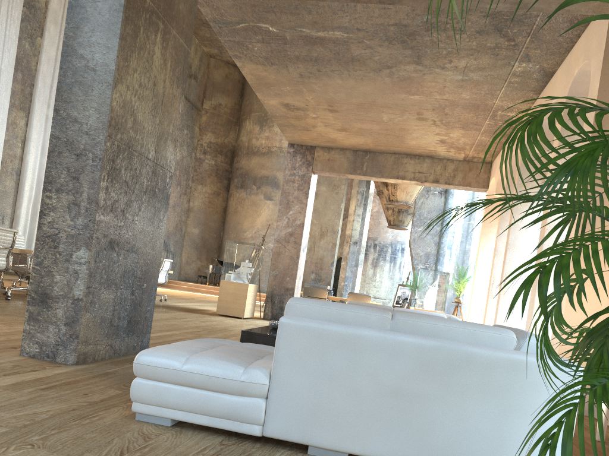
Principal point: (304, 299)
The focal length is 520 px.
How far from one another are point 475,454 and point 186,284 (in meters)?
22.1

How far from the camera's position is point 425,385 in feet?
7.66

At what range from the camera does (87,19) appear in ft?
12.1

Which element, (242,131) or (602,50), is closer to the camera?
(602,50)

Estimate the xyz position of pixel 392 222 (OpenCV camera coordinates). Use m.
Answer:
(3.35, -2.90, 19.98)

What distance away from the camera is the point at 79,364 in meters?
3.73

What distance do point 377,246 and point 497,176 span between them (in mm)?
14560

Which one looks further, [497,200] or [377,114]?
[377,114]

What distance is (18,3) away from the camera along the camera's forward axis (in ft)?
44.3

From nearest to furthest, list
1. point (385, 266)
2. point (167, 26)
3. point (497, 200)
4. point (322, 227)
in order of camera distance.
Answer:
point (497, 200)
point (167, 26)
point (322, 227)
point (385, 266)

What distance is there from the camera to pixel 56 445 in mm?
2094

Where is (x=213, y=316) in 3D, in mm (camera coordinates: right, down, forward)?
(-1755, 350, 10045)

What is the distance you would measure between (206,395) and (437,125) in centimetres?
770

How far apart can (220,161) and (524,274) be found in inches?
845

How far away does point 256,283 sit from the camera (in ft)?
118

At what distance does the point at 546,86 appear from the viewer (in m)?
6.79

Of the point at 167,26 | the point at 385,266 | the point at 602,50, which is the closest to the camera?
the point at 167,26

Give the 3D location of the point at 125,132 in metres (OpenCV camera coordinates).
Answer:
(-1.33, -1.23, 3.88)

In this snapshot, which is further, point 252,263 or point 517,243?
point 252,263

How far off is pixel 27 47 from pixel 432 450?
16188mm

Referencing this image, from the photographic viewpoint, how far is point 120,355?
14.1ft

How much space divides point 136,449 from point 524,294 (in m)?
1.67

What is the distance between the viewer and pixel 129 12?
3699 mm
